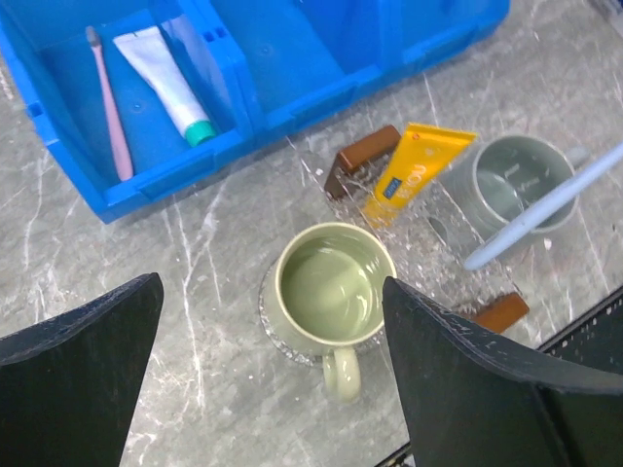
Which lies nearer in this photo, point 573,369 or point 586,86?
point 573,369

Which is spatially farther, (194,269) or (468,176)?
(194,269)

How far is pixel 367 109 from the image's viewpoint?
461mm

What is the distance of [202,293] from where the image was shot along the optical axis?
38.1 centimetres

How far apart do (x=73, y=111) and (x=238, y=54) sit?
0.203m

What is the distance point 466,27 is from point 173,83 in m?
0.303

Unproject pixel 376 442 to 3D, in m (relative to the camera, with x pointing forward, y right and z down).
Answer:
(0.363, 0.056, 0.180)

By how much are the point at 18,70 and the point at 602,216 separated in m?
0.559

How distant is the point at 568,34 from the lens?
0.528m

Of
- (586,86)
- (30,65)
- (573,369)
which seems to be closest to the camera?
(573,369)

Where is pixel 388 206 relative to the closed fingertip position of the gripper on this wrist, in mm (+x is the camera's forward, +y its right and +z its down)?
(212, 80, -41)

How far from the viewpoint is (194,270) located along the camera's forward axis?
15.18 inches

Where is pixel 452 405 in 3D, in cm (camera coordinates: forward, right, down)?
(8.8, 2.9, 3.6)

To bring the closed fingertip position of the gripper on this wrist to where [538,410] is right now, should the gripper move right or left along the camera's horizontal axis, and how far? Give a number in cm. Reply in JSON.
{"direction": "right", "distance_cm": 4.6}

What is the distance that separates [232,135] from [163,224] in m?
0.109

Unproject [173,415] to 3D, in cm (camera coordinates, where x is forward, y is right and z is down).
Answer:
(34.8, -11.7, 15.5)

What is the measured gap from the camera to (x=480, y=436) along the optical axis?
0.075 m

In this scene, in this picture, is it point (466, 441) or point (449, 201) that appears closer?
point (466, 441)

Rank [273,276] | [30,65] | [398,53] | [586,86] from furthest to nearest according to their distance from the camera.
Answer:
[586,86]
[398,53]
[30,65]
[273,276]

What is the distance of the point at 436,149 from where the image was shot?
11.38 inches

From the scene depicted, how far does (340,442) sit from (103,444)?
0.975ft

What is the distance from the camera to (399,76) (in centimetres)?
43.9

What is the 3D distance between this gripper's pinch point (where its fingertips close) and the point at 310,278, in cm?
23.9

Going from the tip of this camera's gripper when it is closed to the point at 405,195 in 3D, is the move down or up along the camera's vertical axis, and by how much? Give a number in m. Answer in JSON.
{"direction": "up", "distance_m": 0.049}

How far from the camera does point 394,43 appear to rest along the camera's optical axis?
39.7 cm

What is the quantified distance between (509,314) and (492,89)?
28.3cm

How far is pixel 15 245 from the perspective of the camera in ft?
1.216
